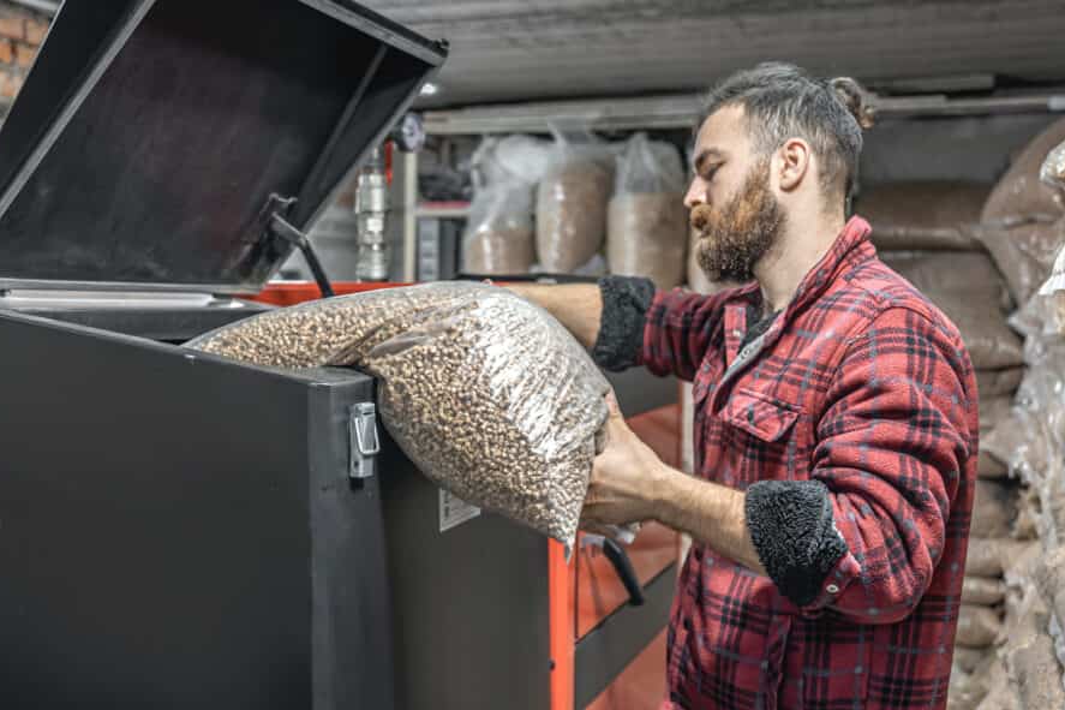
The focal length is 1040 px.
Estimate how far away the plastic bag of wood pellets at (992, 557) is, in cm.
288.9
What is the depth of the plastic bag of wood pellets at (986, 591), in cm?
286.9
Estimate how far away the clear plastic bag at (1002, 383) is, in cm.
298.6
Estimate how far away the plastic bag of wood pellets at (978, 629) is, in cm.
285.9
